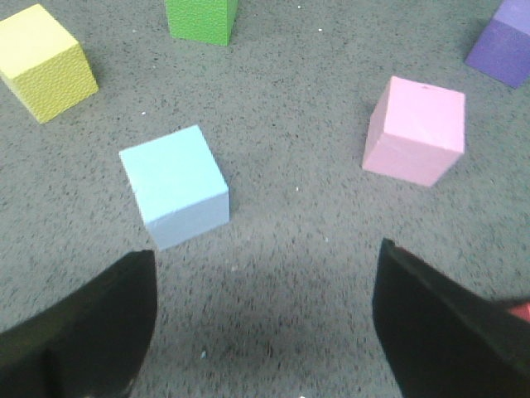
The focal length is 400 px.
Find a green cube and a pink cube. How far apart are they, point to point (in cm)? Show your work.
Green cube: pixel (204, 21), depth ~ 40.3 cm
Pink cube: pixel (415, 141), depth ~ 31.5 cm
Gap across the image ~ 21.7 cm
Depth gap = 40.3 - 31.5 = 8.8 cm
Straight-line distance = sqrt(gap across the image**2 + depth gap**2) = sqrt(21.7**2 + 8.8**2) = 23.4 cm
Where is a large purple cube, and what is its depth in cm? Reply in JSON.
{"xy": [499, 54], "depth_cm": 40.8}
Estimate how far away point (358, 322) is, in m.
0.30
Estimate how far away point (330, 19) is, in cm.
46.0
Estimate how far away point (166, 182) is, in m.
0.28
